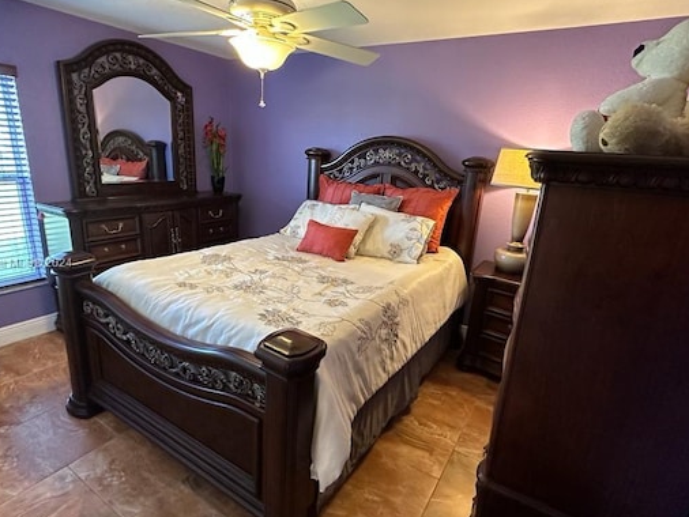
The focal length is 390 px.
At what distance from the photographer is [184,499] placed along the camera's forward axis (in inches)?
64.0

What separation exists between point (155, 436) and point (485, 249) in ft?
8.23

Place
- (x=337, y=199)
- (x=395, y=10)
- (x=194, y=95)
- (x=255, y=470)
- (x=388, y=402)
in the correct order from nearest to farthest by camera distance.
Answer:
(x=255, y=470) → (x=388, y=402) → (x=395, y=10) → (x=337, y=199) → (x=194, y=95)

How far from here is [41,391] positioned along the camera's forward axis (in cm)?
226

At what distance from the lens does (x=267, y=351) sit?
1.19 metres

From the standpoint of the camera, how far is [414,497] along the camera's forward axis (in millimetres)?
1733

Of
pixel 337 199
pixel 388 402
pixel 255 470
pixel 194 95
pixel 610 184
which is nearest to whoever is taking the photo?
pixel 610 184

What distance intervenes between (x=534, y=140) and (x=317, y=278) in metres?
1.83

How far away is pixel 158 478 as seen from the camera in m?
1.72

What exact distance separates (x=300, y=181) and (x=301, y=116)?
2.00ft

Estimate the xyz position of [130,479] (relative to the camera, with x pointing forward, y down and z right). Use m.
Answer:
(1.70, 0.99, -0.96)

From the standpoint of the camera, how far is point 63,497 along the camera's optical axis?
1.59m

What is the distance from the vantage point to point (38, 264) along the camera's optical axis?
2.93 m

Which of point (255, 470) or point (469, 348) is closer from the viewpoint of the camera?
point (255, 470)

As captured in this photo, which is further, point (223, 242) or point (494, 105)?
point (223, 242)

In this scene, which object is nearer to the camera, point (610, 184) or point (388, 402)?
point (610, 184)

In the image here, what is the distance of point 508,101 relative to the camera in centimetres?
281

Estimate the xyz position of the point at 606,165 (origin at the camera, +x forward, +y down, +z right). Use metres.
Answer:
(0.71, -0.16, 0.46)

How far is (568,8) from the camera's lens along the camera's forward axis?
2269 mm

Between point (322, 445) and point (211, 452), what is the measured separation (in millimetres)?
550

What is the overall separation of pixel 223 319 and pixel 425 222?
1.61 m

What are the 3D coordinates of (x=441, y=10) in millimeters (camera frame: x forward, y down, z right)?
(2410, -1495, 582)

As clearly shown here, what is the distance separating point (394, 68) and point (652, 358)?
3.00 metres
